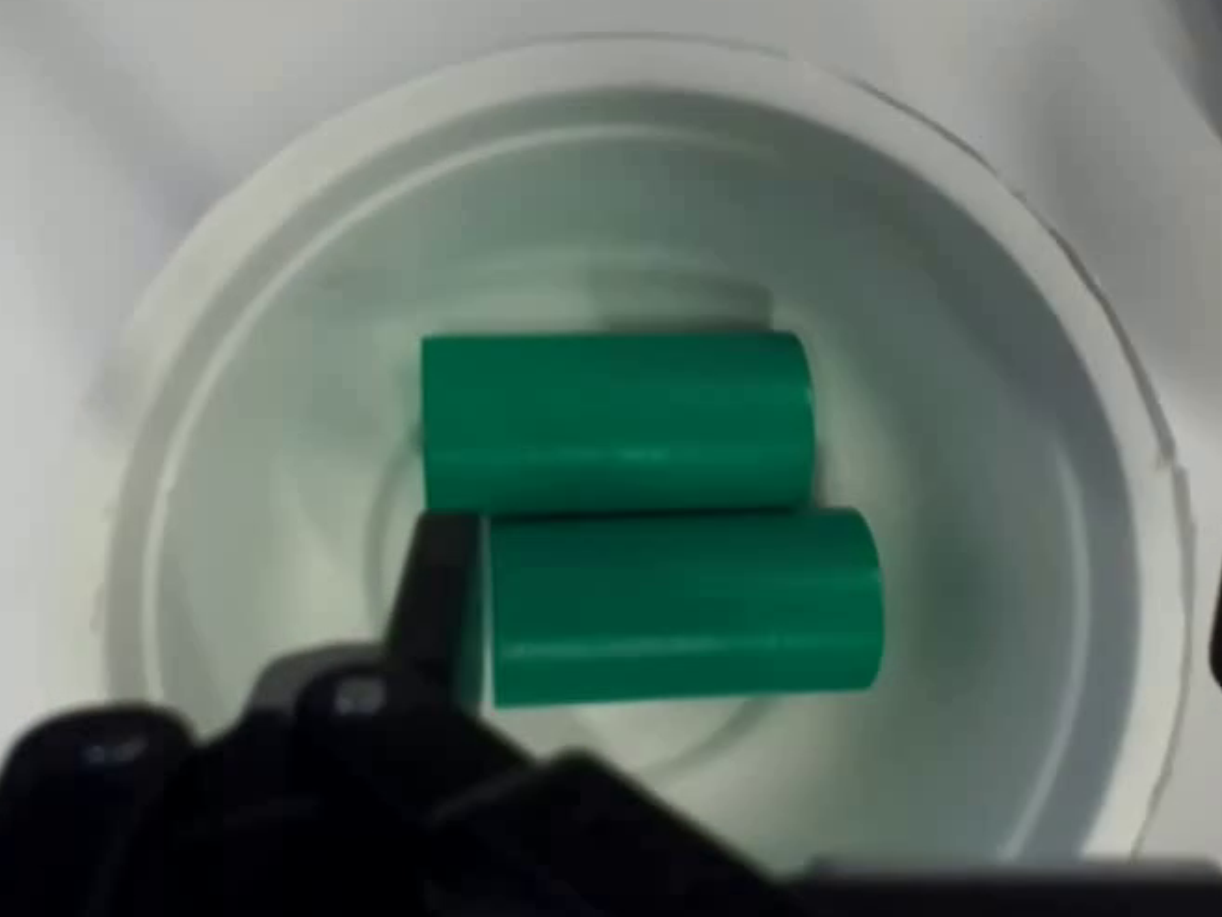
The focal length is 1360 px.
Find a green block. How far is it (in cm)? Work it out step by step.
Location: (683, 605)
Endpoints: (682, 518), (688, 697)
Size in the image = sqrt((688 - 682)^2 + (697 - 518)^2) = 179 px
True size ≈ 2.8 cm
Depth = focal length * true size / size in the image = 1360 * 2.8 / 179 = 21.3 cm
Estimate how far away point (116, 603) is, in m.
0.181
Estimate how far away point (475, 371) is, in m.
0.216
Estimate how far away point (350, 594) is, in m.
0.228
